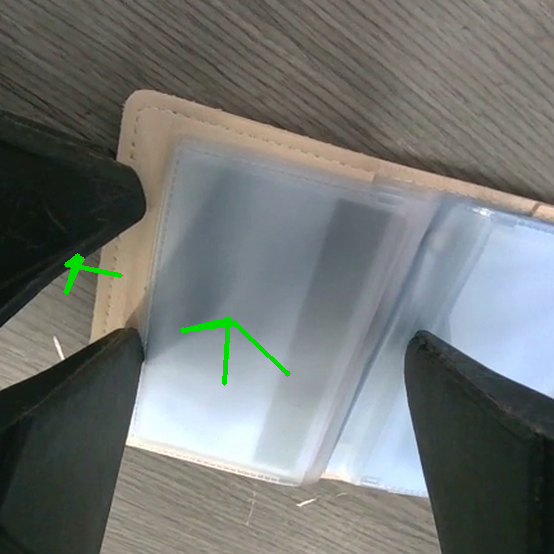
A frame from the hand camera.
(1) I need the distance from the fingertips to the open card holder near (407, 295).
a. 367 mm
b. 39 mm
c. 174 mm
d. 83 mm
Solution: b
